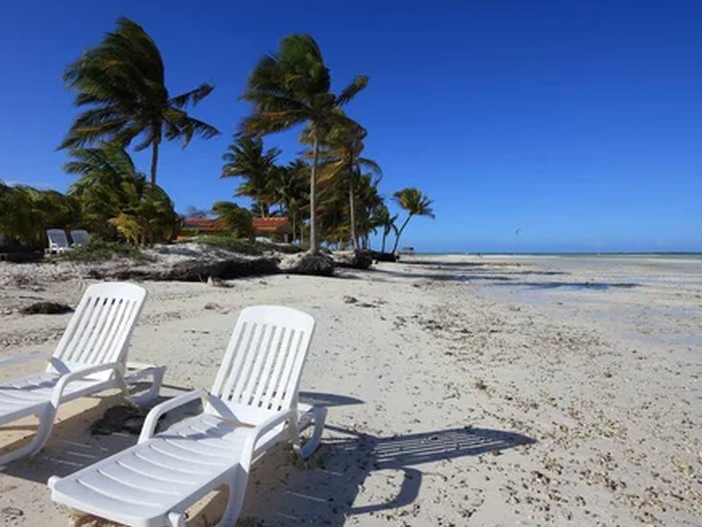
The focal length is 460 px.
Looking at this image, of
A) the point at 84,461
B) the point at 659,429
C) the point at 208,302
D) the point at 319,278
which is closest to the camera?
the point at 84,461

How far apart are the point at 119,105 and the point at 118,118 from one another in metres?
0.66

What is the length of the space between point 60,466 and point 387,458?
229 cm

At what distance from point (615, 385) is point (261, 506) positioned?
15.0ft

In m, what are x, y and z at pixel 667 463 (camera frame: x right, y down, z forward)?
(2.36, 1.50, 3.53)

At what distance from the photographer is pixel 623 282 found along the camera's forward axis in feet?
74.3

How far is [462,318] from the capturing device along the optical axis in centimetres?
1051

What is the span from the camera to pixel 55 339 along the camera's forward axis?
648 cm

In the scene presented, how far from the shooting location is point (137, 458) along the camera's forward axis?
2.46 m

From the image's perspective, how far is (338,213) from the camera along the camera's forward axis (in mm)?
44155

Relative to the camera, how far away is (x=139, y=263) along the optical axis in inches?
532

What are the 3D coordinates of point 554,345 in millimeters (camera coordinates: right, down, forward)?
(3327, 1350, 7706)

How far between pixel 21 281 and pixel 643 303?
666 inches

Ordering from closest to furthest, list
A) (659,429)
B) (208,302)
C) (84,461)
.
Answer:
1. (84,461)
2. (659,429)
3. (208,302)

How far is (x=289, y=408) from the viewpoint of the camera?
3.17 m

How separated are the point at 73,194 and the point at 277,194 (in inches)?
652

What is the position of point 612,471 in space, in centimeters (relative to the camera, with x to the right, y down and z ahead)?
(187, 149, 336)

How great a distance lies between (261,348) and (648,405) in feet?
13.3

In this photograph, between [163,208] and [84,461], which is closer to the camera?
[84,461]

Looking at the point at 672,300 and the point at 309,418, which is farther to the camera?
the point at 672,300

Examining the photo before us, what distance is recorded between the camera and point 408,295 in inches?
586

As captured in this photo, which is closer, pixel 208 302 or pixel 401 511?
pixel 401 511

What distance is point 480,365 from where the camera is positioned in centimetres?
629
